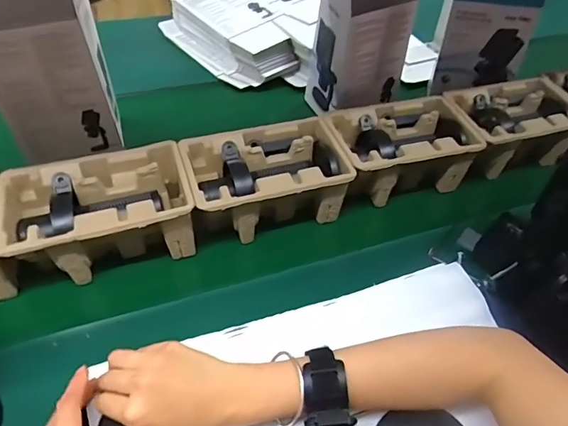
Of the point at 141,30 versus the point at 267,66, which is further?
the point at 141,30

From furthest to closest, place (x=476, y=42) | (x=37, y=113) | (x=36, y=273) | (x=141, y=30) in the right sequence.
(x=141, y=30), (x=476, y=42), (x=37, y=113), (x=36, y=273)

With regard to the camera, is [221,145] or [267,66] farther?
[267,66]

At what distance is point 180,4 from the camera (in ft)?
3.387

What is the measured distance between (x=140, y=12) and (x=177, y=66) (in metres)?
0.945

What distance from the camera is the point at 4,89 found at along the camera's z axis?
0.653 meters

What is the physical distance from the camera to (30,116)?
694 millimetres

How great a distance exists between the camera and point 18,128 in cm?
69.6

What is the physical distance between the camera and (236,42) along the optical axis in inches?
36.01

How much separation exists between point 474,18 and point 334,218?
0.430 metres

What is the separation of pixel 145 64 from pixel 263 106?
0.970 feet

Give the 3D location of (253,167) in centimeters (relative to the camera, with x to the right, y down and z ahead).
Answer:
(-4.5, -6.7, 66.3)

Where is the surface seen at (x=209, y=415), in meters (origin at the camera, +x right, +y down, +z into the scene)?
(-0.058, 0.158, 0.353)

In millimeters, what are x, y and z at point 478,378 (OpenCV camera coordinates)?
(152, 129, 340)

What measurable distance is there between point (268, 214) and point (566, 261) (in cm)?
40.1

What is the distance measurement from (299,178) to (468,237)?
274 millimetres

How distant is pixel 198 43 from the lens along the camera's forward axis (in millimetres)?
1023

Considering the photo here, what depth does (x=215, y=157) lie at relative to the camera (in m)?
0.669

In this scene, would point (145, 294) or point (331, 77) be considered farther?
point (331, 77)

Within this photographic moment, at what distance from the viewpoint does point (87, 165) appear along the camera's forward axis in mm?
633

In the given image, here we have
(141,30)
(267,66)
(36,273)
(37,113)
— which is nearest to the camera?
(36,273)

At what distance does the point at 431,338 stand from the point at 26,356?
453 mm

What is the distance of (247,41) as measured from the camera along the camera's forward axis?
92.0 centimetres
